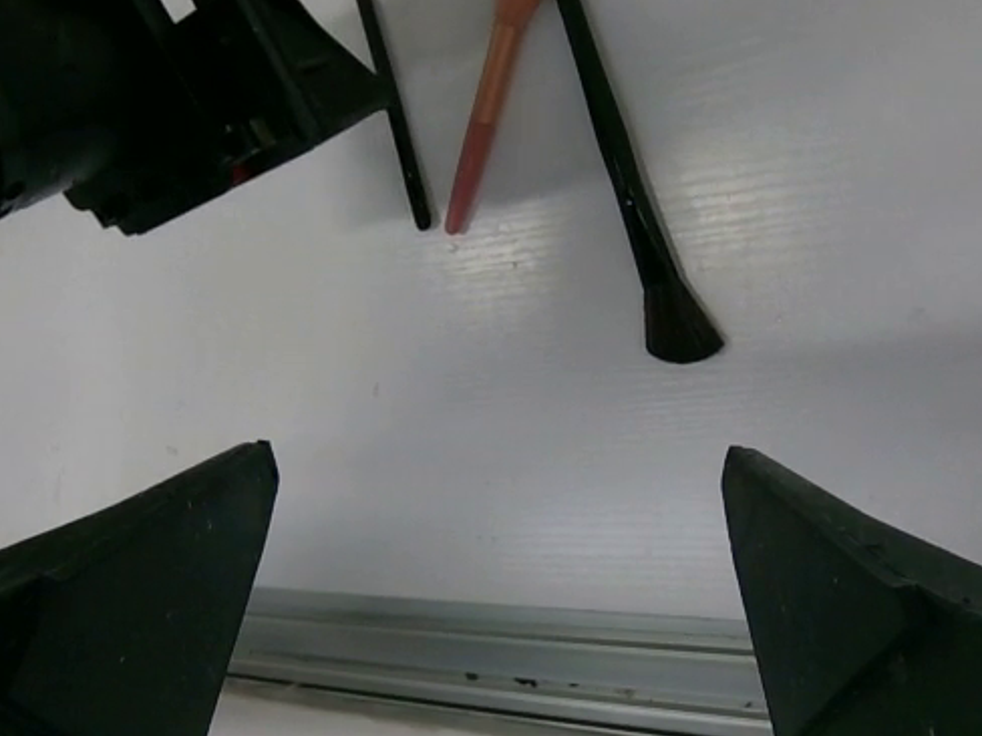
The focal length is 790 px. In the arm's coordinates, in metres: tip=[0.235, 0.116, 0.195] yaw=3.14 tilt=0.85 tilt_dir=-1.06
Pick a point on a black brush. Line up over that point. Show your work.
Black brush: at (683, 334)
Spot straight below the gripper: (741, 352)
Offset right in the picture: about -0.020 m
Offset up in the picture: about 0.006 m
Picture right, in the arm's axes = (cos(yaw), sin(yaw)) = (cos(3.14), sin(3.14)) = (-1.000, 0.002)
Picture up, in the arm's axes = (-sin(yaw), cos(yaw)) = (-0.002, -1.000)
Move = offset right * picture right + offset up * picture up = -0.020 * (-1.000, 0.002) + 0.006 * (-0.002, -1.000) = (0.020, -0.006) m
New position = tip + move = (0.235, 0.116) + (0.020, -0.006) = (0.255, 0.110) m
Distance to move = sqrt(0.020^2 + (-0.006)^2) = 0.021 m
Lined up already (within 0.02 m)? 0.021 >= 0.02, so no
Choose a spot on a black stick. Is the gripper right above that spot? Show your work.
Black stick: at (407, 149)
Spot straight below the gripper: (741, 352)
Offset right in the picture: about -0.150 m
Offset up in the picture: about 0.083 m
Picture right, in the arm's axes = (cos(yaw), sin(yaw)) = (cos(3.14), sin(3.14)) = (-1.000, 0.002)
Picture up, in the arm's axes = (-sin(yaw), cos(yaw)) = (-0.002, -1.000)
Move = offset right * picture right + offset up * picture up = -0.150 * (-1.000, 0.002) + 0.083 * (-0.002, -1.000) = (0.150, -0.083) m
New position = tip + move = (0.235, 0.116) + (0.150, -0.083) = (0.385, 0.033) m
Distance to move = sqrt(0.150^2 + (-0.083)^2) = 0.171 m
Lined up (within 0.02 m)? 0.171 >= 0.02, so no
